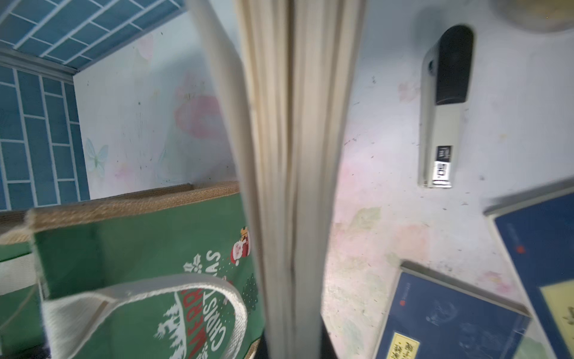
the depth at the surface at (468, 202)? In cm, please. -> The camera is 23.3 cm from the surface at (468, 202).
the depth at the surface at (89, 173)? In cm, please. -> The camera is 56.5 cm from the surface at (89, 173).
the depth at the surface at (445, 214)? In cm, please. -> The camera is 24.2 cm from the surface at (445, 214).
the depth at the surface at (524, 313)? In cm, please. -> The camera is 22.0 cm from the surface at (524, 313).
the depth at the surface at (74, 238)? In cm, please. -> The camera is 11.0 cm from the surface at (74, 238).
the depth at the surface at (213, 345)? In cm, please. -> The camera is 20.4 cm from the surface at (213, 345).
